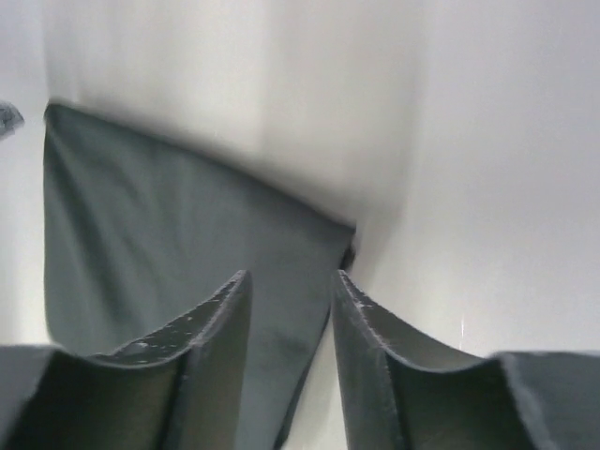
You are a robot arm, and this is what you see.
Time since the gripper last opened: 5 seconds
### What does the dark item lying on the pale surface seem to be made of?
Some kind of fabric

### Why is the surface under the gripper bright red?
It isn't red; it's pale grey or whitish.

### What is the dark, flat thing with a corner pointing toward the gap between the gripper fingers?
It looks like a folded piece of cloth.

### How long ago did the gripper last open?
5 seconds ago

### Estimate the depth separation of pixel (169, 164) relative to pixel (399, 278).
Relative to pixel (399, 278), pixel (169, 164) is further back by 0.039 metres.

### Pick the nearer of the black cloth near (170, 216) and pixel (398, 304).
Of the black cloth near (170, 216) and pixel (398, 304), the one in front from the camera's view is pixel (398, 304).

